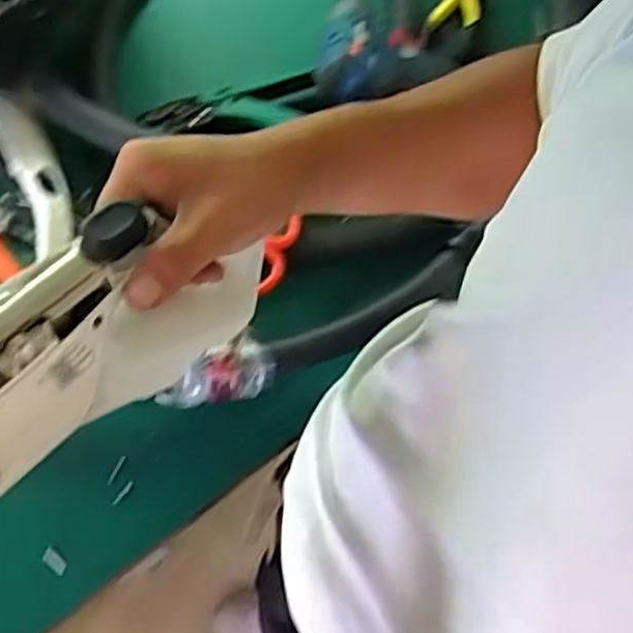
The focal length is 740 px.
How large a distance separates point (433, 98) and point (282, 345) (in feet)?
0.844

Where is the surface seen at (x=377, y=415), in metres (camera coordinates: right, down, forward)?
(0.035, 0.058, 0.435)

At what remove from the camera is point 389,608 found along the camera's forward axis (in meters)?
0.371

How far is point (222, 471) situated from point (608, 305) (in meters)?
0.468

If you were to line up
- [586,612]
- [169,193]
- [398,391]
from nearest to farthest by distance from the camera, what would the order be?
[586,612] < [169,193] < [398,391]

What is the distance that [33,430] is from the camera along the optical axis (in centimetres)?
32.1

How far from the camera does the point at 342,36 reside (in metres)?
0.676

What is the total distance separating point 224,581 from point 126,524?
0.788 metres

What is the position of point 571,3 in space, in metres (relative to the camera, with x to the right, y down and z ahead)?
(0.250, -0.308, 0.770)

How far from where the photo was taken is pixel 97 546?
62.1 cm

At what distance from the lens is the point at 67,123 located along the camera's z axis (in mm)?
680

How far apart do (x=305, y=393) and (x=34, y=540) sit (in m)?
0.261

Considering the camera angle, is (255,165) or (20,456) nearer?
(20,456)

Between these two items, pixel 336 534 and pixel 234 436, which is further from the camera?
pixel 234 436

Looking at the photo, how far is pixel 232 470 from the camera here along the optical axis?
659 millimetres

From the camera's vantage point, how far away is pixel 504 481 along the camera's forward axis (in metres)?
0.277

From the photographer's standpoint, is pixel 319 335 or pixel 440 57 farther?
pixel 440 57

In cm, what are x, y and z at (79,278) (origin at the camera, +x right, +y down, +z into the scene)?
(-10.9, -1.8, 33.4)

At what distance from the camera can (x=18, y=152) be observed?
67.6cm

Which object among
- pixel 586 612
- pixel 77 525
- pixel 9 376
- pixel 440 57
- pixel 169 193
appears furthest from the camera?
pixel 440 57

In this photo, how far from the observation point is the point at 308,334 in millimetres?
632

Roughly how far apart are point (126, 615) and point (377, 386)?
1.045m

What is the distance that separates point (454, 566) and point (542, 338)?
10.3 cm
